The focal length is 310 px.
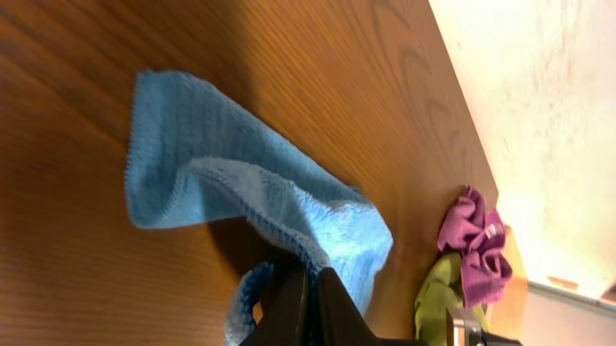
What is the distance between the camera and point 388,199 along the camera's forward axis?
1.350 feet

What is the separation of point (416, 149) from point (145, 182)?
377mm

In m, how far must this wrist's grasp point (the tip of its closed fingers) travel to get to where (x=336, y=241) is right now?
0.199

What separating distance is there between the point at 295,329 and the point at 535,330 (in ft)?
7.253

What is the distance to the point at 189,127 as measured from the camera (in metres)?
0.188

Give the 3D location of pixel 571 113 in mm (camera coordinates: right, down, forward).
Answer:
(471, -108, 559)

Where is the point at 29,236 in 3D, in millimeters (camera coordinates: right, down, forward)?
(-130, 29, 143)

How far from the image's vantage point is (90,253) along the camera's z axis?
6.39 inches

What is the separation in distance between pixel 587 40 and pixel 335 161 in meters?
0.416

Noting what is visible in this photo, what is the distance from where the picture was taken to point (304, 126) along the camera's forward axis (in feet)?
0.891

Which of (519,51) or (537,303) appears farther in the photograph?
(537,303)

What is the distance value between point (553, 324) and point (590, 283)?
38.4cm

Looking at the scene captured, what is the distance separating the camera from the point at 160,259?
191 mm

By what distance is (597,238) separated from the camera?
0.995 meters

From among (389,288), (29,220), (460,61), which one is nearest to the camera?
(29,220)

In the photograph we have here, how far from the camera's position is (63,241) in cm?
15.3

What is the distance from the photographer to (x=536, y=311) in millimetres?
1708

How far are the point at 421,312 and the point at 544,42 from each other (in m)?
0.466

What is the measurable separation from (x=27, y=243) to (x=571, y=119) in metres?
0.760

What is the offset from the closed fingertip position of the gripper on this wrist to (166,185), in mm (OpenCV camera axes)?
(-84, -27, 88)

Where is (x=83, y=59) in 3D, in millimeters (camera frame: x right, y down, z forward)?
(-109, -55, 149)

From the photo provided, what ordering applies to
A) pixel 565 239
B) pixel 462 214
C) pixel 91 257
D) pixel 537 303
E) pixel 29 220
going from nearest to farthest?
pixel 29 220, pixel 91 257, pixel 462 214, pixel 565 239, pixel 537 303

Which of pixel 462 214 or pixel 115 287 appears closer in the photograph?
pixel 115 287

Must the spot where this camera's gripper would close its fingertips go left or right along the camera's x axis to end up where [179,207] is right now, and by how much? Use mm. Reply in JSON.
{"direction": "left", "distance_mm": 78}

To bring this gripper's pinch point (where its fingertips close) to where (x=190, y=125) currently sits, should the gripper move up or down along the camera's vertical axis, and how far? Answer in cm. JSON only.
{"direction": "up", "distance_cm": 6.3}

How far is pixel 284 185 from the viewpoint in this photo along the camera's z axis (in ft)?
0.761

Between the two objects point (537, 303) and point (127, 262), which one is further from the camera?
point (537, 303)
